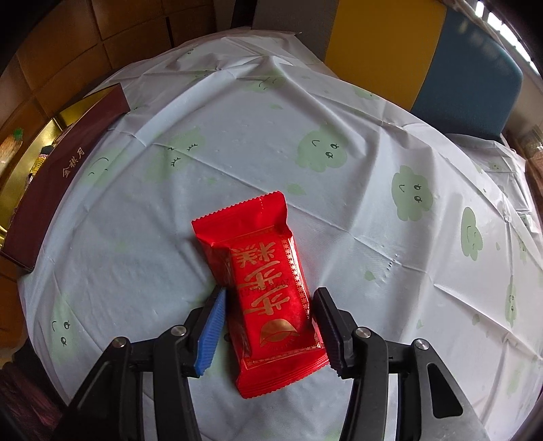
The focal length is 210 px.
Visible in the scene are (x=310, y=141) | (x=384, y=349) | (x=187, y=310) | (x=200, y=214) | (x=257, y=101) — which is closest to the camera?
(x=384, y=349)

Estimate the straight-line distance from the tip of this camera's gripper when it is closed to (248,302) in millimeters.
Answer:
29

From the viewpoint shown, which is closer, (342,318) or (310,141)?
(342,318)

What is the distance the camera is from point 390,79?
1.604 ft

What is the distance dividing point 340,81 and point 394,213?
0.775 feet

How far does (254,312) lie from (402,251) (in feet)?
0.38

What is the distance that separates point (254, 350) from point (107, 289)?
0.368ft

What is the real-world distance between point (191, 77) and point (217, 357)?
13.96 inches

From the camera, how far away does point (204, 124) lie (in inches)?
7.11

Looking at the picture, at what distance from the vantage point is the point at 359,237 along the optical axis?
0.14 meters

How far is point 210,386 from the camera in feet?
0.31

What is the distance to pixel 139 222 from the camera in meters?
0.14

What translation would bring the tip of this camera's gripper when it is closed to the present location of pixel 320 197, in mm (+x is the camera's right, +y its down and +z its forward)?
(37, -66, 21)

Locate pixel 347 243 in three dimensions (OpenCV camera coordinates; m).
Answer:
(0.052, 0.005, 0.135)

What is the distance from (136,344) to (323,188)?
0.506 ft

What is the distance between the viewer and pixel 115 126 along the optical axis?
0.629 ft

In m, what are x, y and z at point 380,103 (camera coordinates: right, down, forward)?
(0.154, -0.187, 0.218)

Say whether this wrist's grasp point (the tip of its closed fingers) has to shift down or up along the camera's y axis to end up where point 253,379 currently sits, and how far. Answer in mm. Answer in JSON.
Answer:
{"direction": "down", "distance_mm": 39}

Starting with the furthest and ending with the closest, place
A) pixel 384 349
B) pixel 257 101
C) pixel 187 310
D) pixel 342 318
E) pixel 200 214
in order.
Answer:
pixel 257 101 → pixel 200 214 → pixel 187 310 → pixel 342 318 → pixel 384 349

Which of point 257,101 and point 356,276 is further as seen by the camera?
point 257,101

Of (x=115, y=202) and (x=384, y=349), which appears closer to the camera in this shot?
(x=384, y=349)

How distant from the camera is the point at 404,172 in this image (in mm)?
165

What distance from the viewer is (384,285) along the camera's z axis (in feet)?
0.41

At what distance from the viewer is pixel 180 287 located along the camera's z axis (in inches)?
4.69

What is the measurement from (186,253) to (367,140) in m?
0.19

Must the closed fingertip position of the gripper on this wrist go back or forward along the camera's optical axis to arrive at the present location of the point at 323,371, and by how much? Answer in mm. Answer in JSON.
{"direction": "back", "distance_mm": 28}

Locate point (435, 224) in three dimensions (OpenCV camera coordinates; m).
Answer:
(0.145, -0.011, 0.141)
